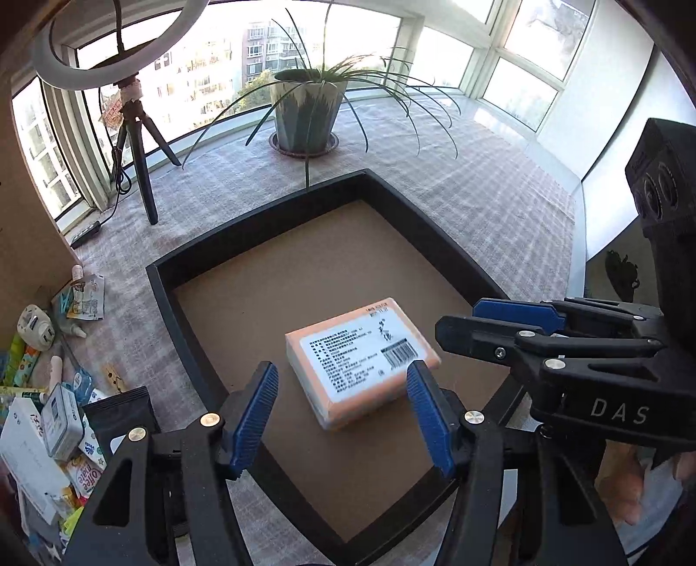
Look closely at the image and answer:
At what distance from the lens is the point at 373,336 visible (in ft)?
0.729

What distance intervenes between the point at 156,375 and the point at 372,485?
9.60 inches

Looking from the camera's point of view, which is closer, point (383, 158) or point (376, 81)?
point (383, 158)

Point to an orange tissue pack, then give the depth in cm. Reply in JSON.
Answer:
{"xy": [360, 357], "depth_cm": 20.9}

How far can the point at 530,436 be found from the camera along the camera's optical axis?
64 mm

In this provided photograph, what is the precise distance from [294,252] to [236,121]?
400 mm

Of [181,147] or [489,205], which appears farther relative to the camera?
[489,205]

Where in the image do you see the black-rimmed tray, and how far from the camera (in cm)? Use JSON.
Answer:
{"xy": [270, 218], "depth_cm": 30.7}

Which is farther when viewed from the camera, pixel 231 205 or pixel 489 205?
pixel 489 205

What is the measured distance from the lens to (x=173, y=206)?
1.106 ft

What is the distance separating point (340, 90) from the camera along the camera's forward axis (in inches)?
13.93

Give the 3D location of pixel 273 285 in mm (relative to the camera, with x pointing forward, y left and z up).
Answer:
(296, 80, 11)

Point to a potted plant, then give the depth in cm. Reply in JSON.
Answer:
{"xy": [305, 113], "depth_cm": 36.2}

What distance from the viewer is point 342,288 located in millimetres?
308

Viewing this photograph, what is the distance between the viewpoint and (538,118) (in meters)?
0.879

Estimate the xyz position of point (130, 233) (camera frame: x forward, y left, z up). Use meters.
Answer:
(0.300, 0.322, 0.093)

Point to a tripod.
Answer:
[136,144]

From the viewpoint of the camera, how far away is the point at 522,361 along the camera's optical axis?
0.261 feet

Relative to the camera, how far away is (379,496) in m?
0.199

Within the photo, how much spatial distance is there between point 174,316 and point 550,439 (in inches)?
10.73

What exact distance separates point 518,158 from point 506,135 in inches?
10.15
